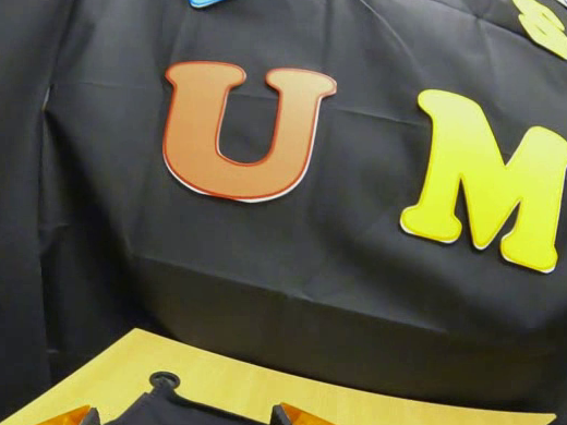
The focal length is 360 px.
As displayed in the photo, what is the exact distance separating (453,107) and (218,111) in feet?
1.400

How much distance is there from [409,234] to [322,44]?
422 mm

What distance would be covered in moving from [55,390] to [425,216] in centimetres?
68.2

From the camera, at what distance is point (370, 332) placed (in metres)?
0.579

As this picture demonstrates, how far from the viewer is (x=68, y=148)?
0.615 metres

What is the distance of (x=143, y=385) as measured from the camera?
1.557 ft

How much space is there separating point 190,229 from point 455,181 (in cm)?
48.3

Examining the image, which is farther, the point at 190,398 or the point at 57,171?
the point at 57,171

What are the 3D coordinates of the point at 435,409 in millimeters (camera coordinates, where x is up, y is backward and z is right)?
(-422, -567, 347)

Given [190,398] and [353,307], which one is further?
[353,307]

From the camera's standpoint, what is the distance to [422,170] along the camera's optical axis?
56.5 centimetres

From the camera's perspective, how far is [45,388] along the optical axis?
1.989 ft

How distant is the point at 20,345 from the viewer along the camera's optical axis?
22.24 inches

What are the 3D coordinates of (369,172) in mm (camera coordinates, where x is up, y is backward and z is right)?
(80, -582, 147)

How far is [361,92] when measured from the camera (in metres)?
0.589

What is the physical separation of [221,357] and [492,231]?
578mm

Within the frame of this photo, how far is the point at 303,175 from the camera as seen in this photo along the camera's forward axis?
0.600m

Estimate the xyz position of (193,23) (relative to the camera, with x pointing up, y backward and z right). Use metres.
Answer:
(0.471, -0.633, -0.153)

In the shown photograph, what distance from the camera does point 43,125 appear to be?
600 millimetres

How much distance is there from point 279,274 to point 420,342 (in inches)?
11.97
